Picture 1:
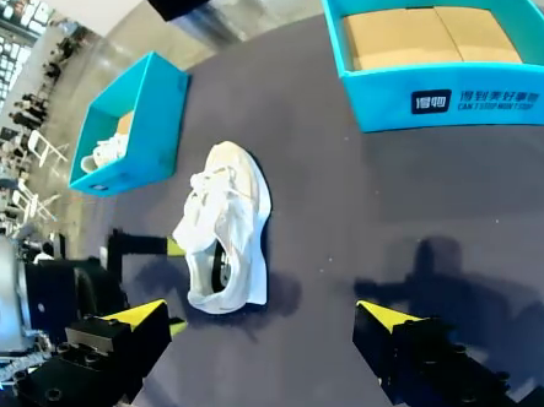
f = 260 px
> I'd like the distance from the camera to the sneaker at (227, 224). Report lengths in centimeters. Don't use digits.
thirty-five centimetres
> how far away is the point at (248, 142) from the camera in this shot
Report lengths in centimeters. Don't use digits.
forty-eight centimetres
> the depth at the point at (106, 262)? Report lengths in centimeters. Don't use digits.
twenty centimetres
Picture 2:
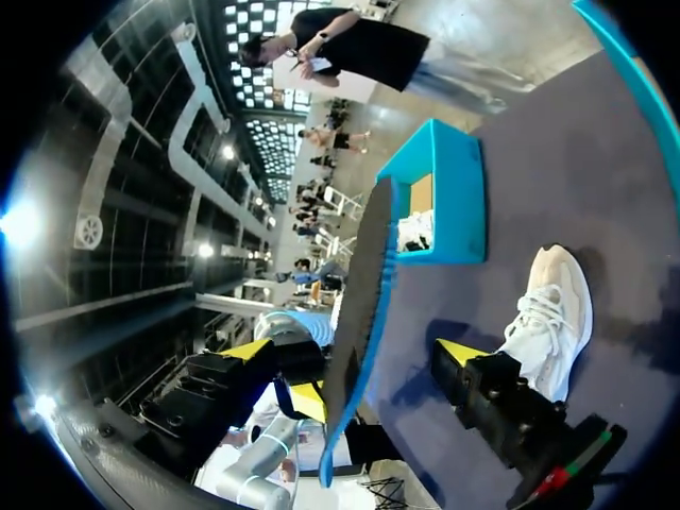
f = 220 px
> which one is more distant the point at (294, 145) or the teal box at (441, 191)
the point at (294, 145)
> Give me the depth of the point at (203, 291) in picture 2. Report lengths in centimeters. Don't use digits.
five hundred eighty-six centimetres
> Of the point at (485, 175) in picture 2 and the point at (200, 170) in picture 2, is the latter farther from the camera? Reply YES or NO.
YES
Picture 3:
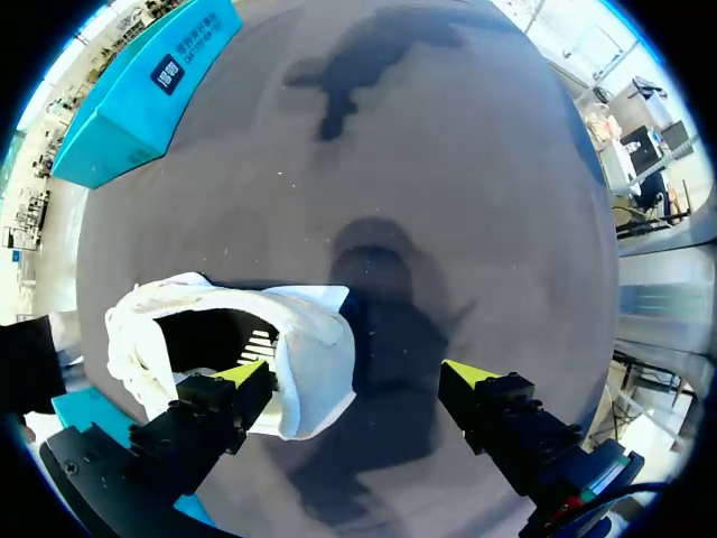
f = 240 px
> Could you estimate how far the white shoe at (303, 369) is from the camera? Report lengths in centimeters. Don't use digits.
nine centimetres
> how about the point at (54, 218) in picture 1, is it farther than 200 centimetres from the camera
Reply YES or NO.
YES
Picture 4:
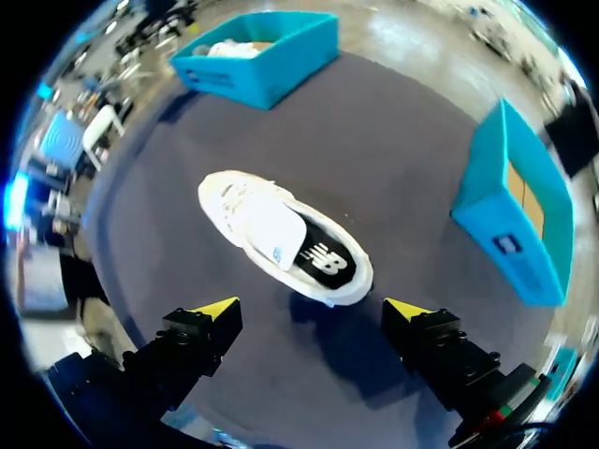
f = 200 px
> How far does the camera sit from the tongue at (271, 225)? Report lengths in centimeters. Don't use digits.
twenty-one centimetres
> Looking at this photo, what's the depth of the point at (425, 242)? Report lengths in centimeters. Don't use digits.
twenty-nine centimetres
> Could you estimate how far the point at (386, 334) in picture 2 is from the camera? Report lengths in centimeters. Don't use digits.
eighty-four centimetres
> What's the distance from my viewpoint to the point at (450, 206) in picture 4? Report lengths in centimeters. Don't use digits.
thirty centimetres
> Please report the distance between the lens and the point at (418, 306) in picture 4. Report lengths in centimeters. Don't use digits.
twenty-seven centimetres
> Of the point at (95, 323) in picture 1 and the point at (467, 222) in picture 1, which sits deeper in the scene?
the point at (467, 222) in picture 1
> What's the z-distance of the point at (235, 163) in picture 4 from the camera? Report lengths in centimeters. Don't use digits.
thirty-three centimetres
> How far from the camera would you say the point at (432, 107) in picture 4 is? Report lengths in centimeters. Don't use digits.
thirty-four centimetres
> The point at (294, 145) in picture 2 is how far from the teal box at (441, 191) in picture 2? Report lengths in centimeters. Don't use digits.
seven hundred forty-eight centimetres
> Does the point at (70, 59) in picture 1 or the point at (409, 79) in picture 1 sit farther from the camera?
the point at (70, 59) in picture 1
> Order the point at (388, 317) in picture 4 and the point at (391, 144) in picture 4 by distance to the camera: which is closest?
the point at (388, 317) in picture 4
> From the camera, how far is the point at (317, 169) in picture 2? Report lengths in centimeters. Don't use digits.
six hundred fifty-eight centimetres
